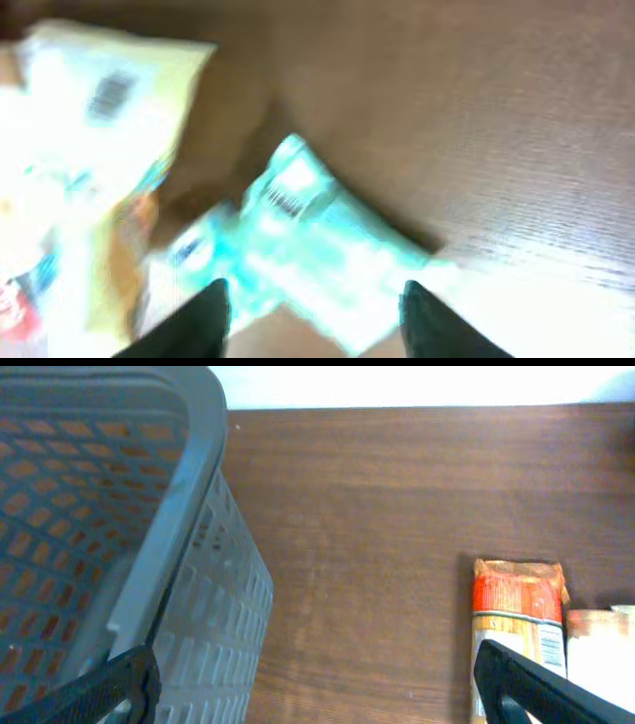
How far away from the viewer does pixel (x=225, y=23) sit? 188 millimeters.
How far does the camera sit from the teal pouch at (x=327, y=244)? 187 millimeters.
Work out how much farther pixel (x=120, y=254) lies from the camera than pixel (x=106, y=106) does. 33 millimeters.
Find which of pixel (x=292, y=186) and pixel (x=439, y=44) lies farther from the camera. Pixel (x=292, y=186).
